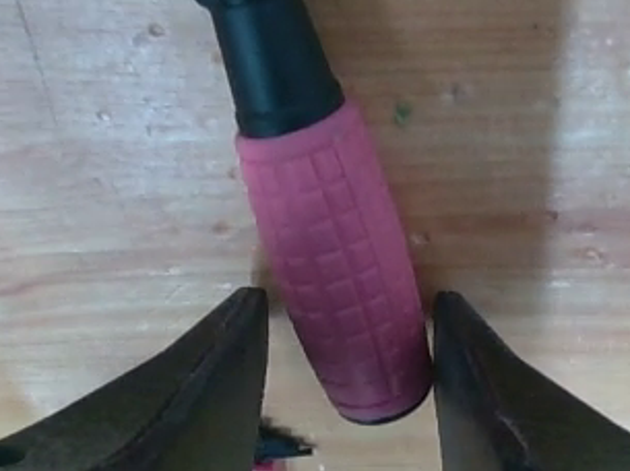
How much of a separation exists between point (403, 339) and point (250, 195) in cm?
3.5

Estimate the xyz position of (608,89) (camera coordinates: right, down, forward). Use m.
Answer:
(0.047, -0.023, 0.124)

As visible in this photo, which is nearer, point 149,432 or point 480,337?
point 149,432

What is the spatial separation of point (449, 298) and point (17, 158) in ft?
0.26

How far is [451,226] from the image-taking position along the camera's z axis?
141 millimetres

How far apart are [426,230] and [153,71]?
0.05 meters

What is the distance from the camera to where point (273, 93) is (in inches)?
4.50

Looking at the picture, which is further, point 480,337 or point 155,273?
point 155,273

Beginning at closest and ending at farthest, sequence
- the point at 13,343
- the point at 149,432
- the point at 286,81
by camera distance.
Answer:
the point at 149,432 → the point at 286,81 → the point at 13,343

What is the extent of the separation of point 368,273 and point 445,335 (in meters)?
0.02

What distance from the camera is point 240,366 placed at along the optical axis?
123mm

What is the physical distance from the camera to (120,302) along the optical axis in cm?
15.9

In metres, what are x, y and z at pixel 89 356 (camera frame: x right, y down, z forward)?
(-0.045, 0.024, 0.168)

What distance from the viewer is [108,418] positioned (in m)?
0.09

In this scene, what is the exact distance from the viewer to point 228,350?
114mm

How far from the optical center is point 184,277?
0.505ft

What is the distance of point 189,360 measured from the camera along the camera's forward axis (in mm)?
109

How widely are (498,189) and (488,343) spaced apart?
0.03 meters

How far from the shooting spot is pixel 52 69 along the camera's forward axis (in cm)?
13.4

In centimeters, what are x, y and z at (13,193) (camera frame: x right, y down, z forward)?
(-5.4, -0.8, 14.8)

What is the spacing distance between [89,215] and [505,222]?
0.07 metres

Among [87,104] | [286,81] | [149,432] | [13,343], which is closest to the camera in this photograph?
[149,432]

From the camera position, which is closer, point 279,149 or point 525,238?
point 279,149
